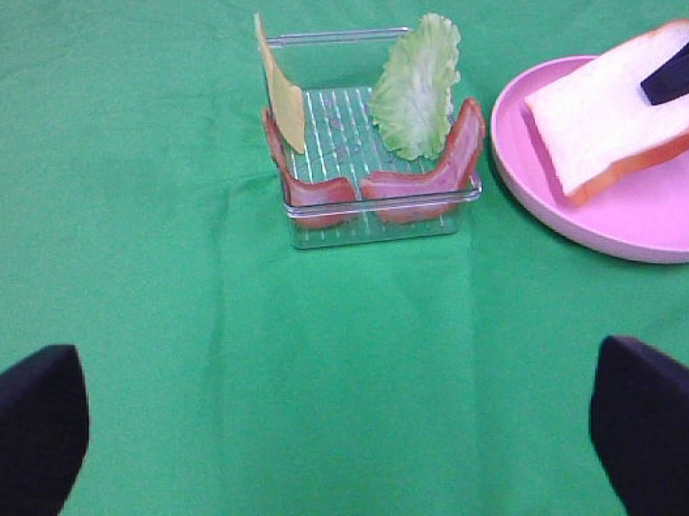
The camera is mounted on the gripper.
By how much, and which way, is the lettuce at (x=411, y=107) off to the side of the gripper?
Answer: Right: 6.2 cm
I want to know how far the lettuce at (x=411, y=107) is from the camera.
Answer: Roughly 49.6 cm
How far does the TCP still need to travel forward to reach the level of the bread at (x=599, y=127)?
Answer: Roughly 35.5 cm
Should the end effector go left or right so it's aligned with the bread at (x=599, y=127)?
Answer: Right
